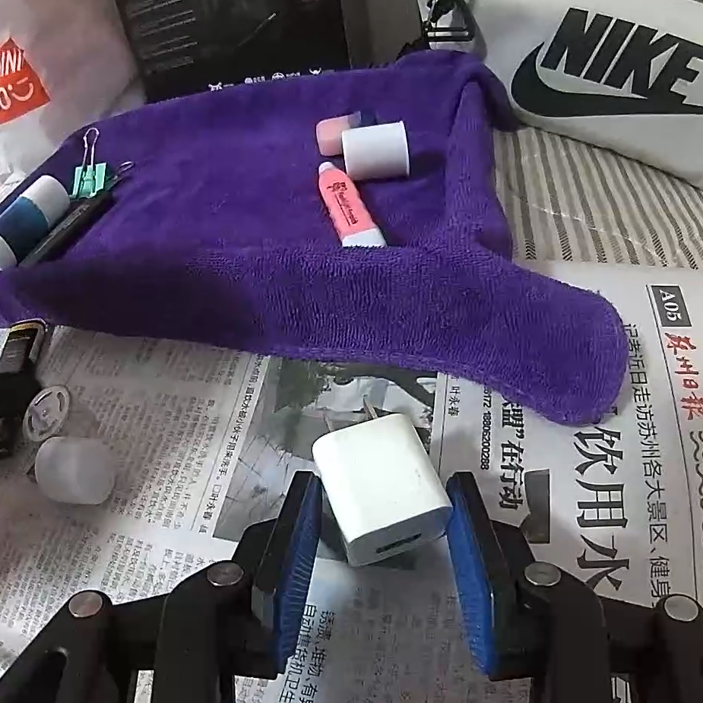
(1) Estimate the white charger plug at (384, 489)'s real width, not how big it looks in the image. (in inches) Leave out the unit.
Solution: 1.0
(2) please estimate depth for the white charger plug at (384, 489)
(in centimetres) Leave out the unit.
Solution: 10.4
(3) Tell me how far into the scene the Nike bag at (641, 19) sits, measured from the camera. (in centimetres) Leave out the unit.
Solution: 16.1
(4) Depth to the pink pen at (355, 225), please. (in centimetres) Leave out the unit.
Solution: 18.3
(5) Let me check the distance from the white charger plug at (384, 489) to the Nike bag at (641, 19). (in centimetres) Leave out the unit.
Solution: 25.0
